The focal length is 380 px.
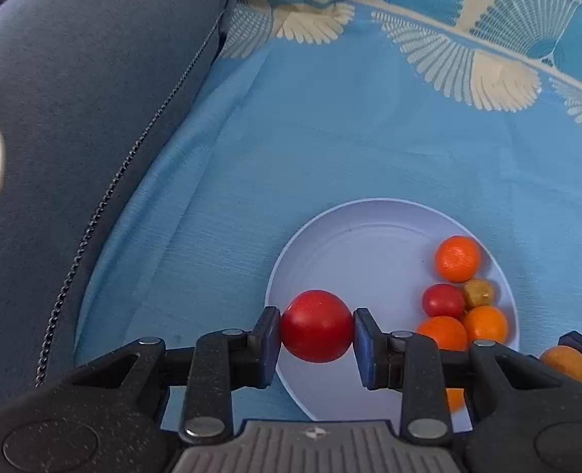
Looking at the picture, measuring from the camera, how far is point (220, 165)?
338mm

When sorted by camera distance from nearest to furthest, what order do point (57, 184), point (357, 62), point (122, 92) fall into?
point (57, 184)
point (122, 92)
point (357, 62)

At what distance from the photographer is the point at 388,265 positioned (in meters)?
0.293

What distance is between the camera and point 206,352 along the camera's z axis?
0.301 feet

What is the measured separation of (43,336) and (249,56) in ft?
1.166

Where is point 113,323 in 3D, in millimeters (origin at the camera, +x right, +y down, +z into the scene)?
(-136, 66, 261)

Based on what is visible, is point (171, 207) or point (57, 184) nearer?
point (57, 184)

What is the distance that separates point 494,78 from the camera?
16.95 inches

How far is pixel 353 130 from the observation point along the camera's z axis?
36.9 cm

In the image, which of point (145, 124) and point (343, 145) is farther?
point (343, 145)

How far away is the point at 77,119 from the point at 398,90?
1.100 feet

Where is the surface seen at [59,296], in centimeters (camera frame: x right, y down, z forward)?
(-16.4, 4.3, 23.0)

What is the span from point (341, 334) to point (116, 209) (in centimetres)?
23.4

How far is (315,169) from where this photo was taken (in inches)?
13.49

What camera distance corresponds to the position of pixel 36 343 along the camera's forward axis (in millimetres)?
203

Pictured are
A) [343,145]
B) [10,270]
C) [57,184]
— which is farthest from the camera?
[343,145]

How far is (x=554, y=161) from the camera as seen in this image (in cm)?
37.4

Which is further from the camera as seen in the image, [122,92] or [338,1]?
[338,1]

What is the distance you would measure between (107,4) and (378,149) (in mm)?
289

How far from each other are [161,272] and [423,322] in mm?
207

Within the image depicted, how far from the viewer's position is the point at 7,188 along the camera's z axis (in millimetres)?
170

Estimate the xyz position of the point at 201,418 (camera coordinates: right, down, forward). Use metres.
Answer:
(-0.018, 0.035, 0.065)

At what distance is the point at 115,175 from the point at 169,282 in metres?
0.099
